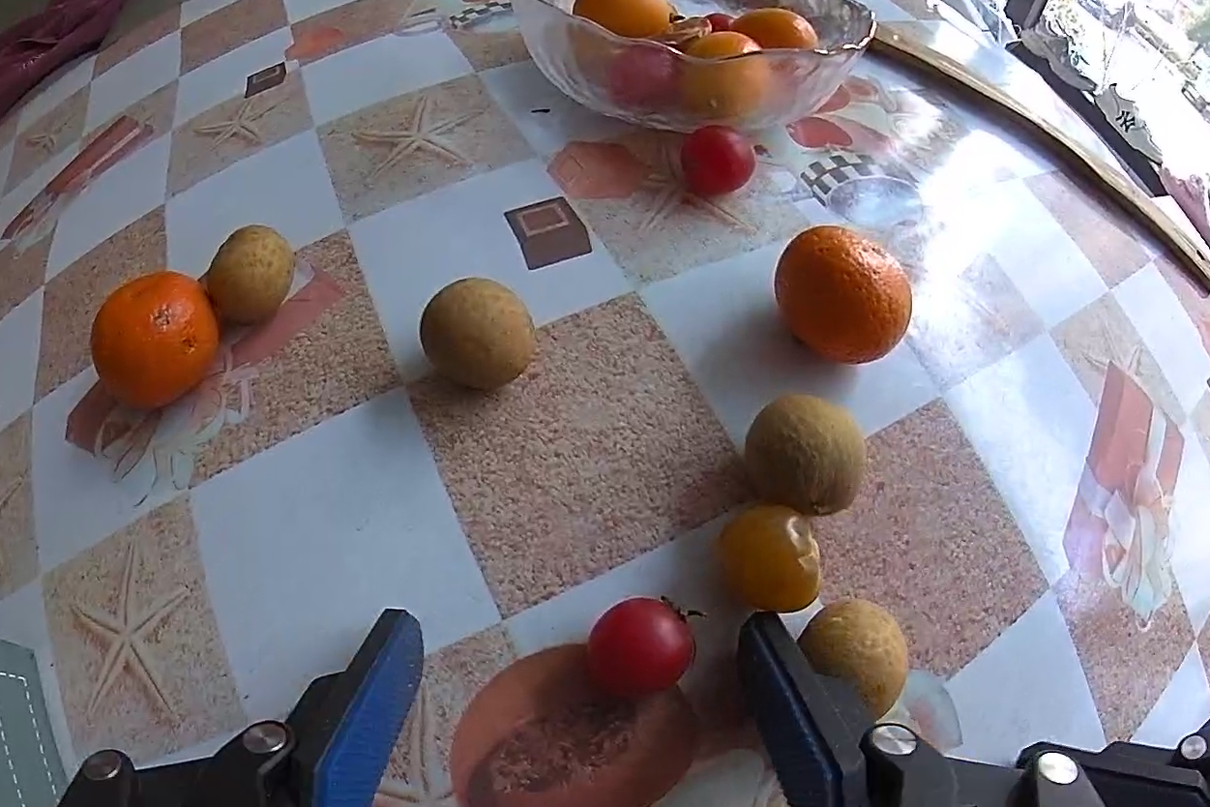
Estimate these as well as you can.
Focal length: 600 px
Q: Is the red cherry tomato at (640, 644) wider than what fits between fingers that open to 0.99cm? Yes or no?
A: yes
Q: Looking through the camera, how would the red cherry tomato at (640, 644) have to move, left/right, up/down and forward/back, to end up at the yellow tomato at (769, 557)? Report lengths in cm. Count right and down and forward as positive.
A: [2.5, -1.6, 0.2]
